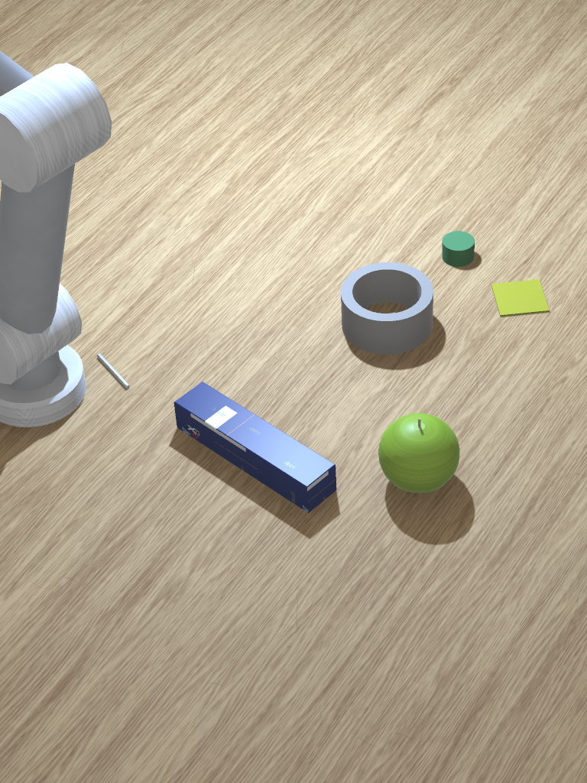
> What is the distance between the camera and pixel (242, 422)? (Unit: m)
1.79
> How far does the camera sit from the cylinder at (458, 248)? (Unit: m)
2.00
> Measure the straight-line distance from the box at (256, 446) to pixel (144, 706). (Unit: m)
0.31
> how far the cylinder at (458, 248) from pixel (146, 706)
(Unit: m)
0.70
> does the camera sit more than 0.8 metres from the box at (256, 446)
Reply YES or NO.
YES
